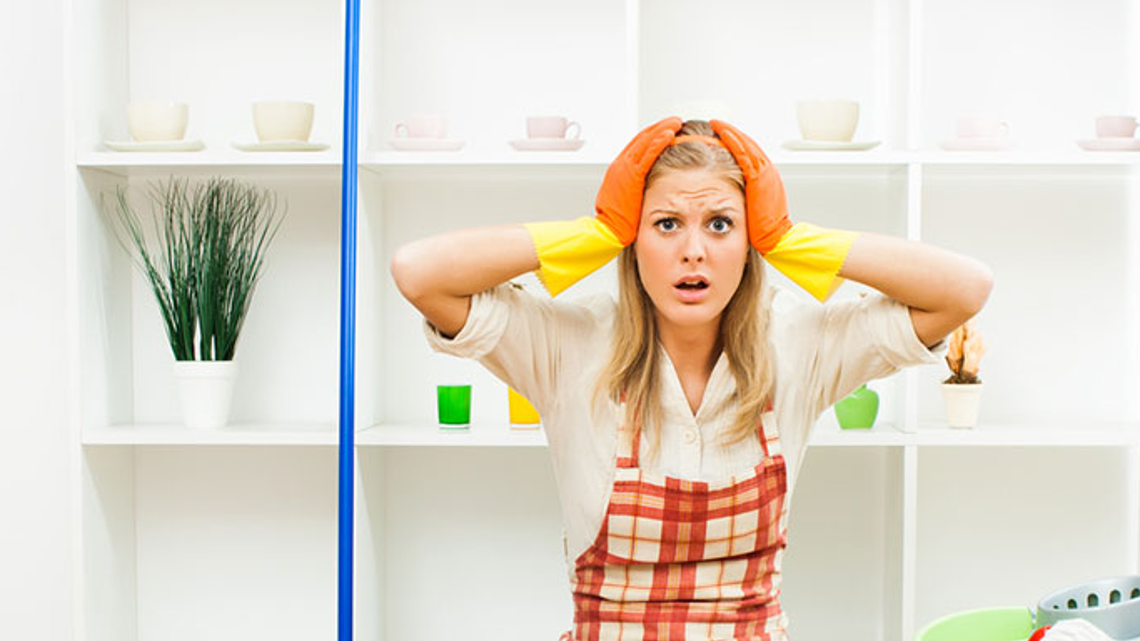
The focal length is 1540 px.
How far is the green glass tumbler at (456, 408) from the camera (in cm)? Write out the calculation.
Edge pixels: (453, 384), (453, 427)
True span ≈ 6.9 cm
Span in the image = 427 - 384 = 43 px
Distance = focal length · true span / span in the image = 1540 · 6.9 / 43 = 247.1 cm
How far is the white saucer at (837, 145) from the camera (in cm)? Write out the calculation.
Edge pixels: (783, 145), (880, 145)
True span ≈ 14.9 cm
Span in the image = 880 - 783 = 97 px
Distance = focal length · true span / span in the image = 1540 · 14.9 / 97 = 236.6 cm
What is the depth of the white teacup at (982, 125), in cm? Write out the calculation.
Edge pixels: (955, 127), (1008, 127)
True span ≈ 8.4 cm
Span in the image = 1008 - 955 = 53 px
Distance = focal length · true span / span in the image = 1540 · 8.4 / 53 = 244.1 cm
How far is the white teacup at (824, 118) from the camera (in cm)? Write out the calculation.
Edge pixels: (797, 121), (859, 121)
True span ≈ 9.6 cm
Span in the image = 859 - 797 = 62 px
Distance = focal length · true span / span in the image = 1540 · 9.6 / 62 = 238.5 cm
